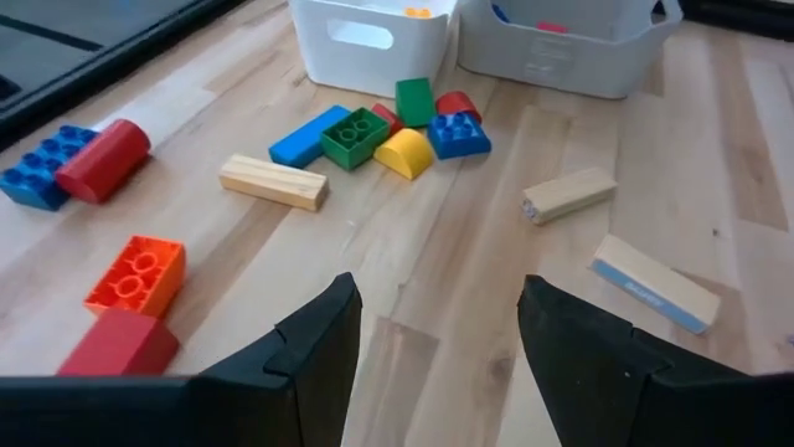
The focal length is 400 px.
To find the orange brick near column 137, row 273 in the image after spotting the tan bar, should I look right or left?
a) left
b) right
a) left
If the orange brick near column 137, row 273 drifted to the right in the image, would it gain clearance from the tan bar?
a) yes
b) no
b) no
